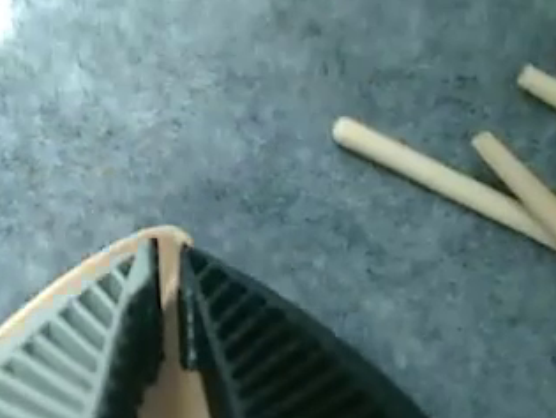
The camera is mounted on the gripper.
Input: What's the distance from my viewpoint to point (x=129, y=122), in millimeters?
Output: 162
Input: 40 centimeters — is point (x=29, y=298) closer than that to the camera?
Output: yes
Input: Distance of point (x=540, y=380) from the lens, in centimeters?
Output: 17.9
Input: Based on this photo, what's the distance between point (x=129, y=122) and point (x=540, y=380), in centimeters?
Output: 10.5
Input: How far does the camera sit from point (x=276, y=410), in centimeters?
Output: 9.7
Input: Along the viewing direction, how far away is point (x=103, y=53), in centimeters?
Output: 15.8
